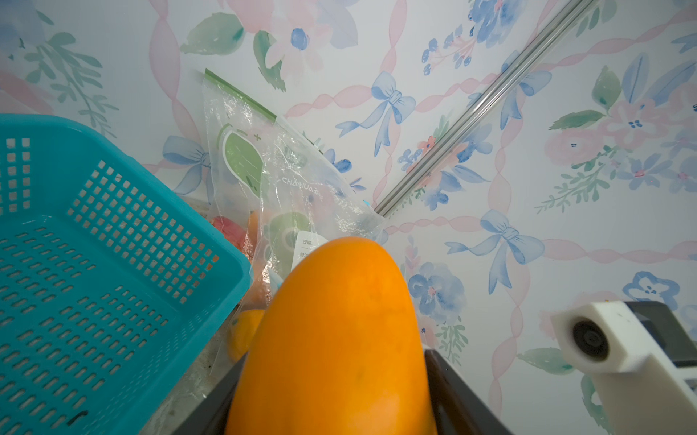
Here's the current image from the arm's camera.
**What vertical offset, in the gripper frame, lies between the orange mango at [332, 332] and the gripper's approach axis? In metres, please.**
0.032 up

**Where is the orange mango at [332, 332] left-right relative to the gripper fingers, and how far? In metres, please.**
0.003 to the left

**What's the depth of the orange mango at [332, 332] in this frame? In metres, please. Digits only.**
0.067

